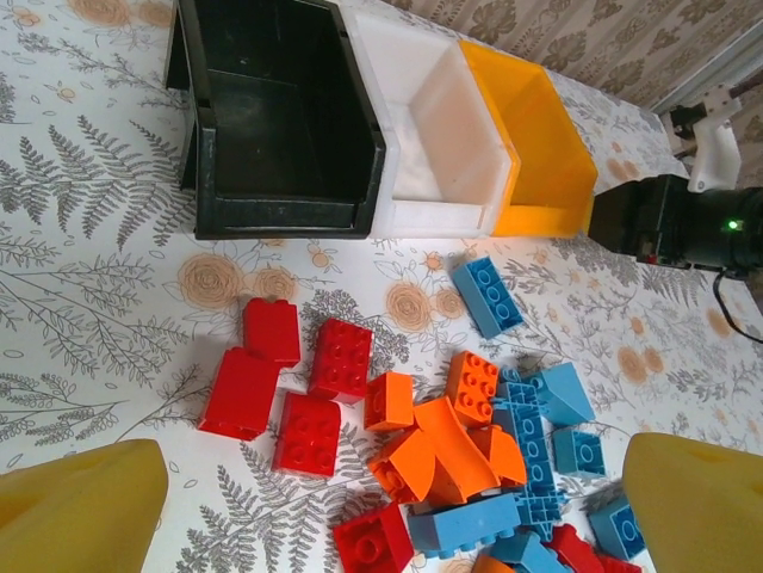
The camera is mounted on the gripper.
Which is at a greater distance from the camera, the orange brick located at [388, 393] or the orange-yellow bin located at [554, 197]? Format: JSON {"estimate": "orange-yellow bin"}
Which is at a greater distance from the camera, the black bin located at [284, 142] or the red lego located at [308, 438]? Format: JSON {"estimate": "black bin"}
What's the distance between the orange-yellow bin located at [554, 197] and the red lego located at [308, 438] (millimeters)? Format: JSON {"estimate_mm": 363}
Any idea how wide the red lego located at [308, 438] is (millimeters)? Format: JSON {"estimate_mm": 33}
